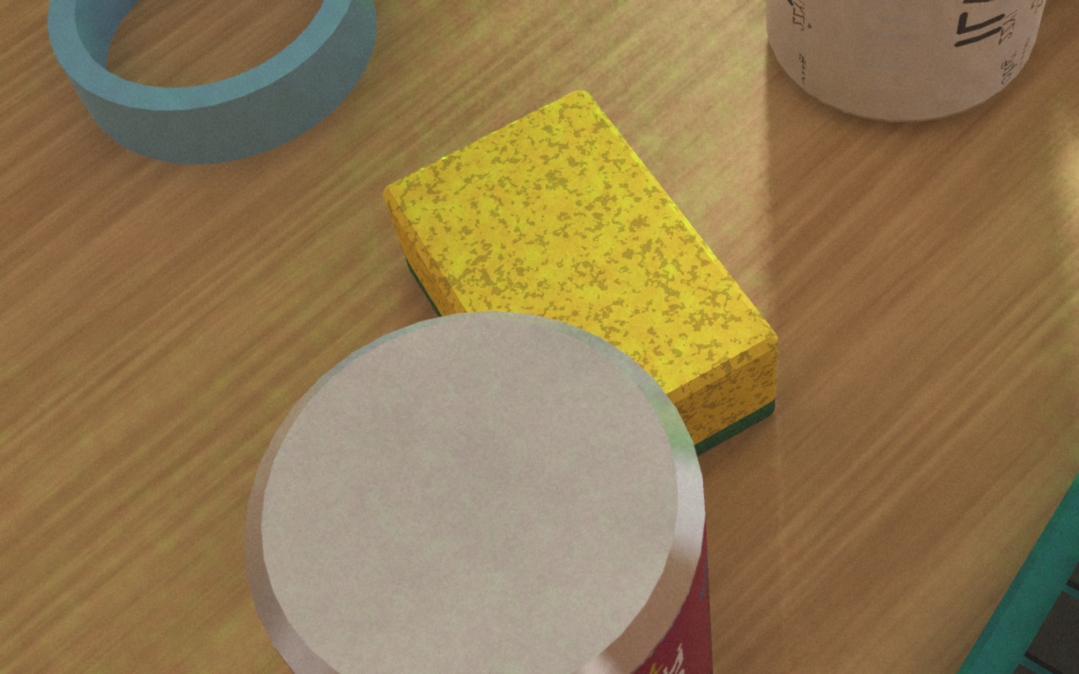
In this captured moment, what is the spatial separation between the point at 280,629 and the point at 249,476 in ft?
0.465

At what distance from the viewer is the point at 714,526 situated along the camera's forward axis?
0.334 metres

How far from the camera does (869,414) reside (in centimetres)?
34.4

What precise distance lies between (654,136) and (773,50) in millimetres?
42

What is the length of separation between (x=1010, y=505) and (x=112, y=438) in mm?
222

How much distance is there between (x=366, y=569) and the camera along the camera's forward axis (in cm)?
21.9

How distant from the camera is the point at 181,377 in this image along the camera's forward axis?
0.373 meters

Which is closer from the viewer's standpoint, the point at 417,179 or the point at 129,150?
the point at 417,179

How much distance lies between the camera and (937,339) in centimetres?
35.2

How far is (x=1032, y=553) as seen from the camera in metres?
0.308

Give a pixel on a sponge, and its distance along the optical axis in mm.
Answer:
(589, 259), 334 mm

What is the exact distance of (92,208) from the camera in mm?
406

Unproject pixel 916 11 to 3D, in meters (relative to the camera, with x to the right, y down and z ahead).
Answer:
(0.092, -0.079, 0.346)

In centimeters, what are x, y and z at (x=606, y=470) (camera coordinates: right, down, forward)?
(1.0, 2.1, 22.3)

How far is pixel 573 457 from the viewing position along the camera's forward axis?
0.737 feet

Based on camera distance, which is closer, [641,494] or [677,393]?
[641,494]

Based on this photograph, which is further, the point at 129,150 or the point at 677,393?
the point at 129,150

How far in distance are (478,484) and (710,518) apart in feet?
0.403
